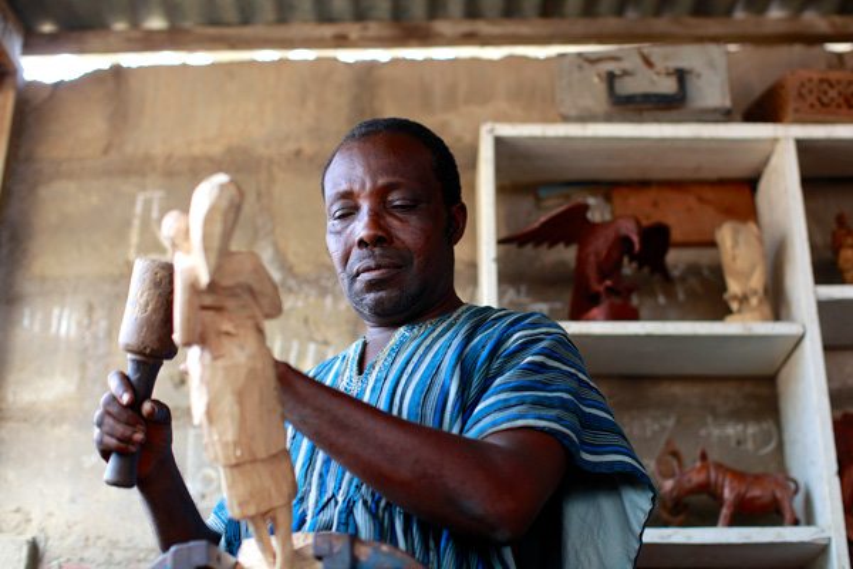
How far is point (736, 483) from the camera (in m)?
2.498
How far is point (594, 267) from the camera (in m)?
2.686
